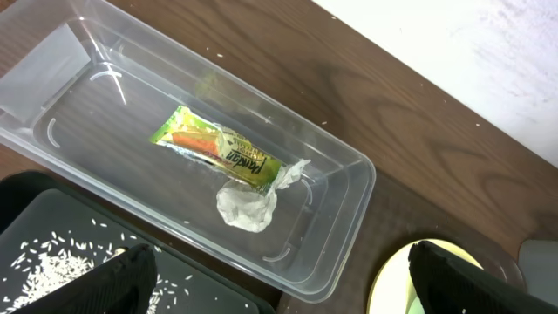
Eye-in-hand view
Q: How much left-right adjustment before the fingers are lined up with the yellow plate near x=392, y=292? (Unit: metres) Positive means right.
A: 0.131
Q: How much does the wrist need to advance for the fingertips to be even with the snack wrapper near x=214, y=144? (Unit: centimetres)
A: 20.5
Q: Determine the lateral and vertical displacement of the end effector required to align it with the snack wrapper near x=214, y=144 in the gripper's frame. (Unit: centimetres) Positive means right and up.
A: -7.1, -4.8
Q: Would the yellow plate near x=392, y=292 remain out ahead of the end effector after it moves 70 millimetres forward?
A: Yes.
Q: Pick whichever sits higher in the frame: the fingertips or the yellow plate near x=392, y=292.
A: The fingertips.
